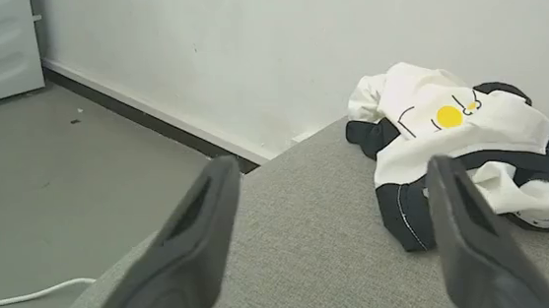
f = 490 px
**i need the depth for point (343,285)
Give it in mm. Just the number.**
335

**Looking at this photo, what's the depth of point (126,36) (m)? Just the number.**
1.217

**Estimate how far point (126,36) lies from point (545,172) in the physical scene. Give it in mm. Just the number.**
1074

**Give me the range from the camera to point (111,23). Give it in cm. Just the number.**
123.8

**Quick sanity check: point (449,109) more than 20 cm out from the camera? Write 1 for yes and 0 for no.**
1

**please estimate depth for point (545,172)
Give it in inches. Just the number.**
13.9

